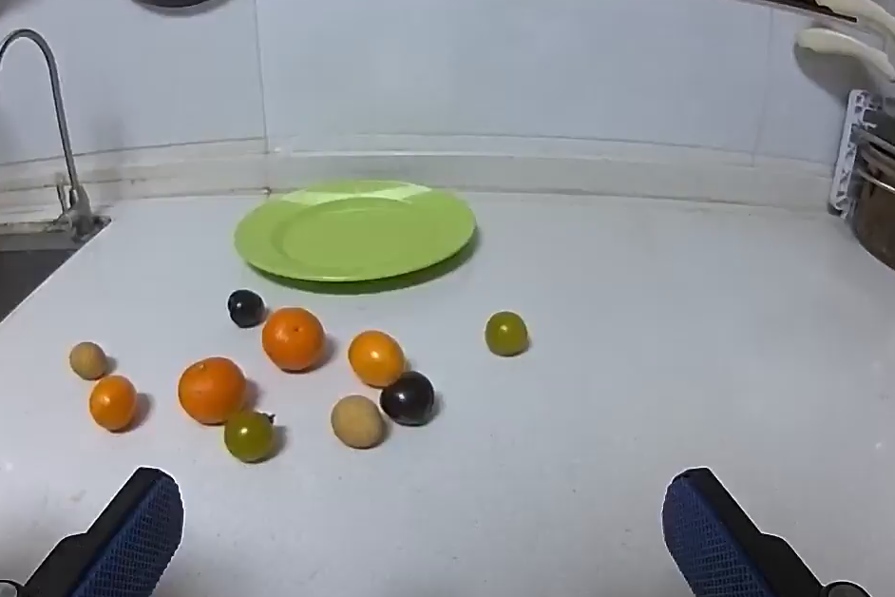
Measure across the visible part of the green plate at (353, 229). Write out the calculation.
True size ≈ 21.8 cm
Edge pixels: (236, 231), (473, 231)
Apparent size = 473 - 236 = 237 px
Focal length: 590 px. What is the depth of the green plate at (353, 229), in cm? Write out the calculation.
Depth = focal length × true size / apparent size = 590 × 21.8 / 237 = 54.3 cm
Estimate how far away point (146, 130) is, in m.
0.649
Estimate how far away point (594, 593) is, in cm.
22.8
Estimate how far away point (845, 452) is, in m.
0.283
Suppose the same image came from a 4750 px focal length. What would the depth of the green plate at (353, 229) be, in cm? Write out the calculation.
Depth = focal length × true size / apparent size = 4750 × 21.8 / 237 = 436.9 cm
